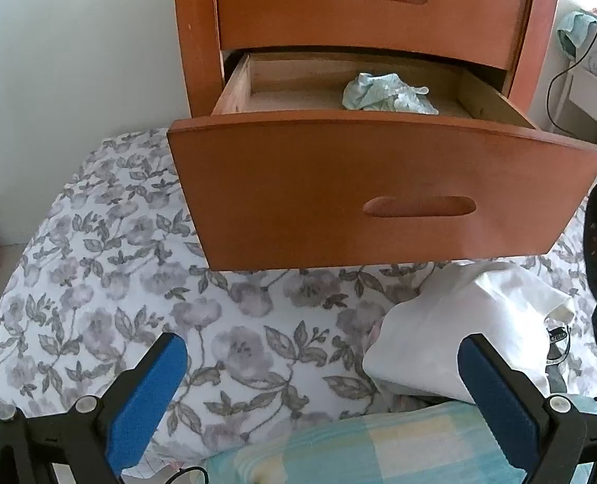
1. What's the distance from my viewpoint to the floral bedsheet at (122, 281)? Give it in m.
0.434 m from the camera.
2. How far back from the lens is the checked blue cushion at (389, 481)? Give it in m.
0.153 m or so.
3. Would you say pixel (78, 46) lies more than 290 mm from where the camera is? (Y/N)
Y
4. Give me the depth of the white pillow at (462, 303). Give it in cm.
The depth is 28.2 cm.
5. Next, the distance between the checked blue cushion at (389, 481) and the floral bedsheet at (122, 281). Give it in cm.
Estimated: 43.6 cm.
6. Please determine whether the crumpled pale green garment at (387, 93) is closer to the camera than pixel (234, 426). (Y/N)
N
